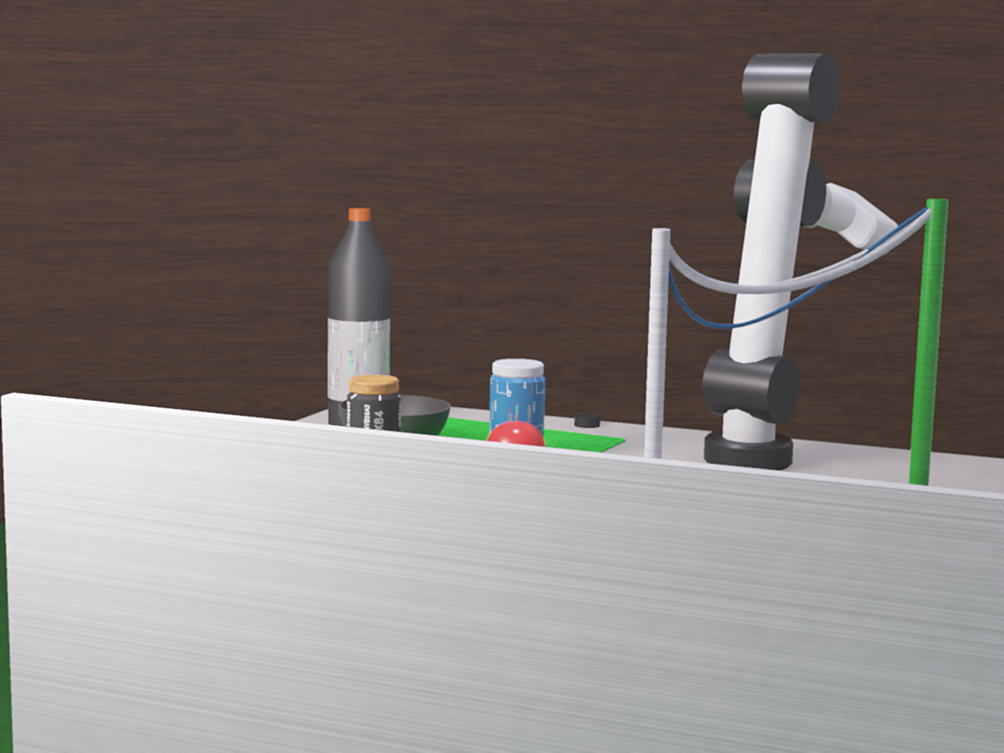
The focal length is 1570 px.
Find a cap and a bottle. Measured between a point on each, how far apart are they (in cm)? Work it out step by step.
Cap: pixel (586, 420), depth: about 228.4 cm
Bottle: pixel (356, 310), depth: about 221.5 cm
Difference across the image: about 36.4 cm
Depth difference = 228.4 - 221.5 = 6.9 cm
Distance = sqrt(difference across the image^2 + depth difference^2) = sqrt(36.4^2 + 6.9^2) = 37.0 cm
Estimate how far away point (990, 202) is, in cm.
486.8
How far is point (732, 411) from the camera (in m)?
2.049
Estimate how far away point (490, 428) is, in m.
2.046
